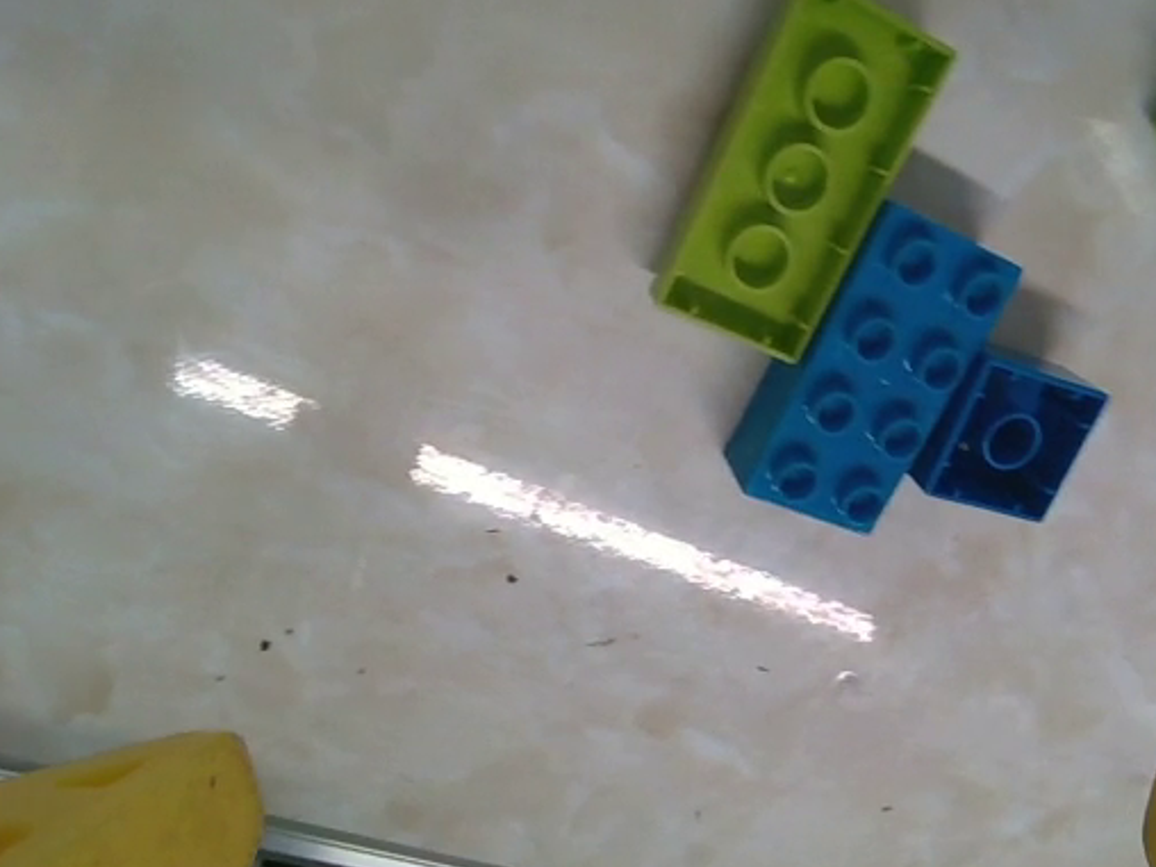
Quick check: is the lime green plastic brick @ column 836, row 96 more than 2 centimeters wide?
Yep

To head to the lime green plastic brick @ column 836, row 96, should the blue brick @ column 836, row 426 move down or up in the image?
Up

For the lime green plastic brick @ column 836, row 96 to end up horizontally centred in the image, which way sideways does it need to move?
Left

Which way sideways should the blue brick @ column 836, row 426 move so that it sits halfway across the photo horizontally?
Left

